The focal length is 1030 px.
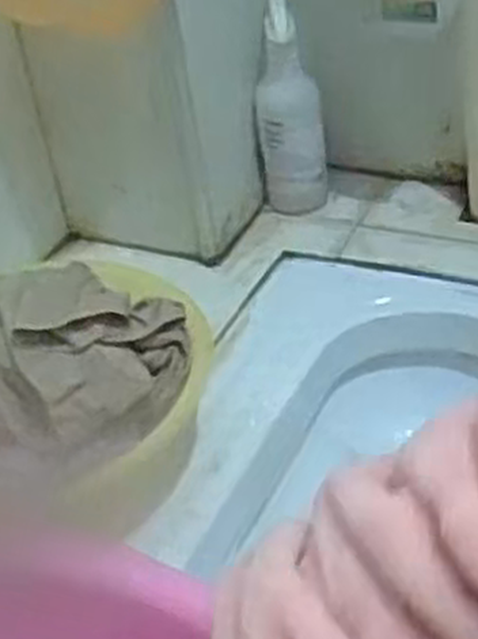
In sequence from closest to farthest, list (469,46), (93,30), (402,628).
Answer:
(402,628) → (93,30) → (469,46)

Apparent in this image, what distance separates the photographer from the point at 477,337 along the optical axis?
99.9 cm

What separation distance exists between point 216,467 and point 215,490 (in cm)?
3.1

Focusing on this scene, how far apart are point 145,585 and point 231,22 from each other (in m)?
0.643

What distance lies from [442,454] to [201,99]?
2.572 feet

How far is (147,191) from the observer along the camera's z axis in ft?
3.578

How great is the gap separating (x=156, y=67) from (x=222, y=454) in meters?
0.375

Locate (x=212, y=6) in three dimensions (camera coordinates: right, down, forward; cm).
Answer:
(-2.6, -31.0, 100.6)

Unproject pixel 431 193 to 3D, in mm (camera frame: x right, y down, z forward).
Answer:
(211, -138, 1119)

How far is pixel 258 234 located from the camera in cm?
111.5

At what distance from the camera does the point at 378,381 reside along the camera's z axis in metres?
1.024

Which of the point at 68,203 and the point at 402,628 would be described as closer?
the point at 402,628

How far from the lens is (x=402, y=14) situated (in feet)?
3.049

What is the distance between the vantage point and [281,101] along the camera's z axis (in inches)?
41.61

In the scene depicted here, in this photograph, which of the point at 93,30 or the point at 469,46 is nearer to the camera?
the point at 93,30

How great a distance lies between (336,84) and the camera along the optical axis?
1.132 meters

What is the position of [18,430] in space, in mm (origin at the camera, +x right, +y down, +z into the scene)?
(-165, 82, 798)

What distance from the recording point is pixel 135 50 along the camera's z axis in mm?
961

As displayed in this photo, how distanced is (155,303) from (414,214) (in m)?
0.381

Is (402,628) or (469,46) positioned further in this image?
(469,46)

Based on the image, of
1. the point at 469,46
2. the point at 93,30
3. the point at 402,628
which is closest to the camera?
the point at 402,628

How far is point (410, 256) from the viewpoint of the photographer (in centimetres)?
105.5

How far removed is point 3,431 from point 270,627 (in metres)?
0.533
